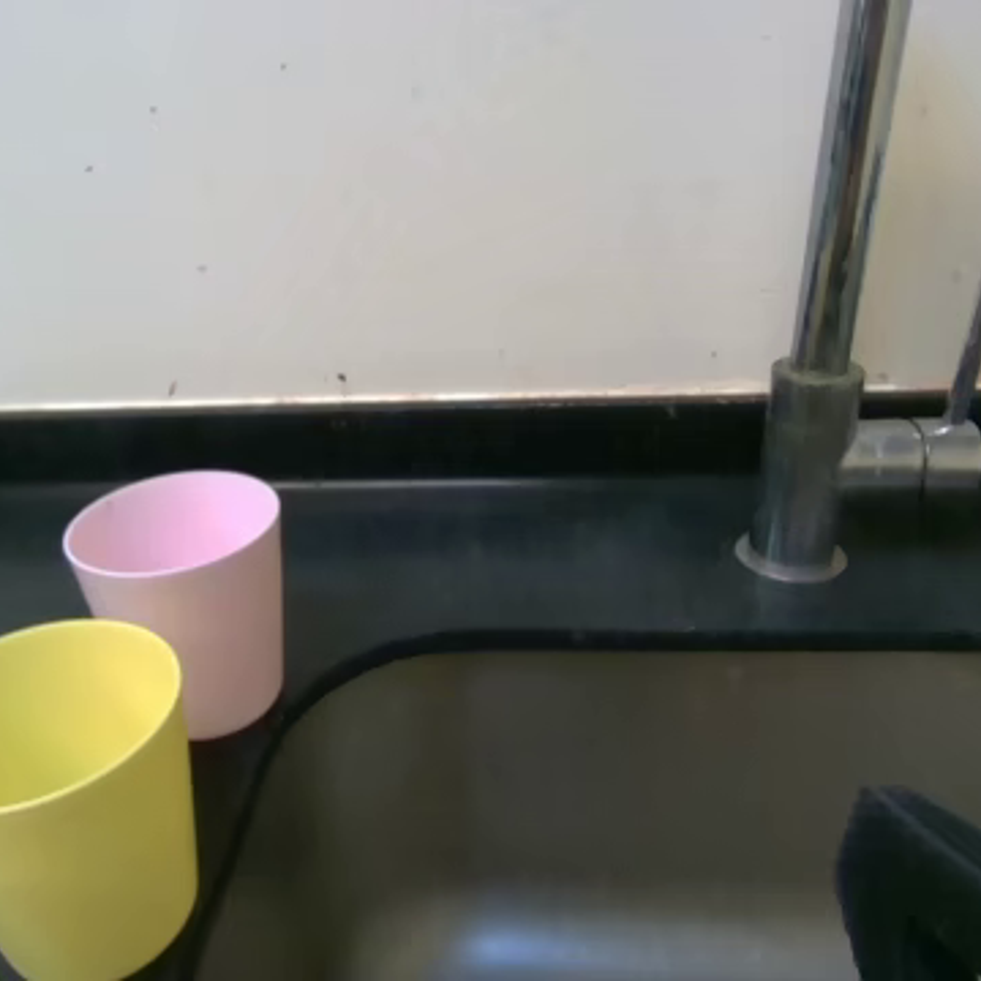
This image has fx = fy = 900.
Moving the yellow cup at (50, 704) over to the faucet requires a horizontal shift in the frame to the right.
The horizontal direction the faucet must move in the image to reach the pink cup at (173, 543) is left.
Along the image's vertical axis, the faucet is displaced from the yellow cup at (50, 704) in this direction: up.
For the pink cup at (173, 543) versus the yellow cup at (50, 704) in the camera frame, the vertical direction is up.
